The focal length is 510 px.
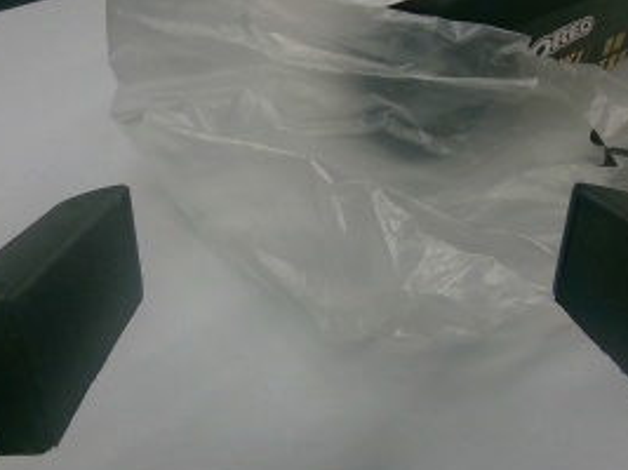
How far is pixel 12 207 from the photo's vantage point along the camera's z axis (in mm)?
222

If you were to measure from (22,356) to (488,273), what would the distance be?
0.105m

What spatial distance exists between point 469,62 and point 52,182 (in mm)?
189

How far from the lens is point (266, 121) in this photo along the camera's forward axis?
170mm

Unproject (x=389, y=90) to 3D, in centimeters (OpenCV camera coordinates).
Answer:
(2.3, -4.4, 15.3)

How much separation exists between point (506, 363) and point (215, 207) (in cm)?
11.1

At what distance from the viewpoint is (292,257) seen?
0.538ft

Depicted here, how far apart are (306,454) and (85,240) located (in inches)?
3.56

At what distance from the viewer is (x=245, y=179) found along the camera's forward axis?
17.1 centimetres

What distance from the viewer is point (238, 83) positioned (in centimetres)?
16.8

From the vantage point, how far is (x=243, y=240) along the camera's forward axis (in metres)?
0.178

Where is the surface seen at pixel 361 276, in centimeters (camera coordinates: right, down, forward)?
(1.3, 1.2, 14.5)

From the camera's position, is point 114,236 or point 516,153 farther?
point 516,153

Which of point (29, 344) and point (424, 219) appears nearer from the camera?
point (29, 344)

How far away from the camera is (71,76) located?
12.26 inches

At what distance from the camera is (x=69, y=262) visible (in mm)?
78

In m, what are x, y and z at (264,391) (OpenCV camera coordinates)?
(-0.015, 0.047, 0.155)

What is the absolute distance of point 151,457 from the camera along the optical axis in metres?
0.143

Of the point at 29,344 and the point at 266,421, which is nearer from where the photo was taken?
the point at 29,344

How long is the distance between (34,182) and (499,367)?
21.3 cm

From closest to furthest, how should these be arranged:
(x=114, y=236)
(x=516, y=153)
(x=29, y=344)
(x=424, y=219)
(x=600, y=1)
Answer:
(x=29, y=344) < (x=114, y=236) < (x=424, y=219) < (x=516, y=153) < (x=600, y=1)

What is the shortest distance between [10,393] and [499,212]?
160 millimetres

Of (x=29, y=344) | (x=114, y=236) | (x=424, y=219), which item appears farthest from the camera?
(x=424, y=219)
